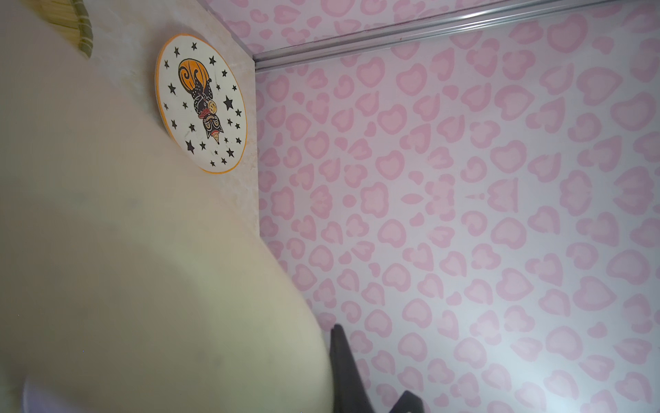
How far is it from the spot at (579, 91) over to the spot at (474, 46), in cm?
23.4 centimetres or so.

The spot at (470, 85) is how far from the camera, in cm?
It's 54.8 centimetres away.

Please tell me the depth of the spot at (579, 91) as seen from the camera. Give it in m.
The camera is 0.496 metres from the spot at (579, 91).

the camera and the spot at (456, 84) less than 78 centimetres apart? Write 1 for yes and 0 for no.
1

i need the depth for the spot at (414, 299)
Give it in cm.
Maybe 60.1 centimetres.

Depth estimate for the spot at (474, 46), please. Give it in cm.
54.0 centimetres from the camera.

